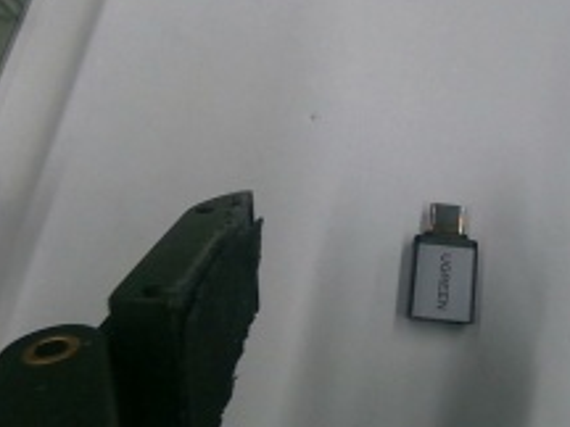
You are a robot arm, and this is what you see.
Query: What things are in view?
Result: A small USB adapter, a dark gripper finger, a pale surface
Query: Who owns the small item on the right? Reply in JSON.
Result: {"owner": null, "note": "can't tell from the photo"}
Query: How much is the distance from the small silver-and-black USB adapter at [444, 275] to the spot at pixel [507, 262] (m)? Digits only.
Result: 0.018
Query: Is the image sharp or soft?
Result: Soft and slightly blurry
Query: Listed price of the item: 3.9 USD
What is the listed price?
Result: The listed price is 3.9 USD.
